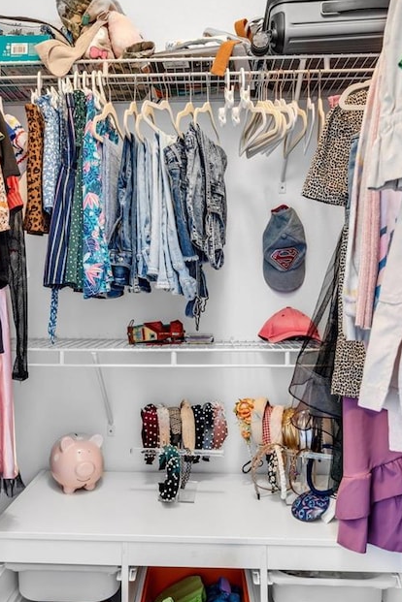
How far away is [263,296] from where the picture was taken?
81.5 inches

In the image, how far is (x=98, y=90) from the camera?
1838mm

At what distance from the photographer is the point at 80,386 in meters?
2.08

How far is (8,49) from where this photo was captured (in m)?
1.83

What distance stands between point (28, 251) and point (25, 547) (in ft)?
3.62

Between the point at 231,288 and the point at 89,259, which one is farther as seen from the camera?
the point at 231,288

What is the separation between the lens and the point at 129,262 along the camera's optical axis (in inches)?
67.4

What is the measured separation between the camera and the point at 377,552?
149cm

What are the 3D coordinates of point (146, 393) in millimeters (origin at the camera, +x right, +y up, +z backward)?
(-217, -363, -2064)

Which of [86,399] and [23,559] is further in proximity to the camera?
[86,399]

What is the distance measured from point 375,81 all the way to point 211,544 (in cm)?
125

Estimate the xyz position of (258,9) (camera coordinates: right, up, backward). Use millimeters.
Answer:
(222, 1133, -2106)

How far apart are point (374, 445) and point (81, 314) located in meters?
1.19

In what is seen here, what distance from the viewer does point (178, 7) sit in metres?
2.10

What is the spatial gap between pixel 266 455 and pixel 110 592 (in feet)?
2.27

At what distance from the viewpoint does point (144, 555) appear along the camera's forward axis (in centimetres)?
151

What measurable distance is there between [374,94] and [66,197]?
0.94 m

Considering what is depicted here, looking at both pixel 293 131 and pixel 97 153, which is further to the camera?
pixel 293 131

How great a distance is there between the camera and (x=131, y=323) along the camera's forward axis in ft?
6.72

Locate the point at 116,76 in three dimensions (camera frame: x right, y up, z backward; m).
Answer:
(-0.29, 0.75, -1.79)

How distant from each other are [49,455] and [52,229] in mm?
966
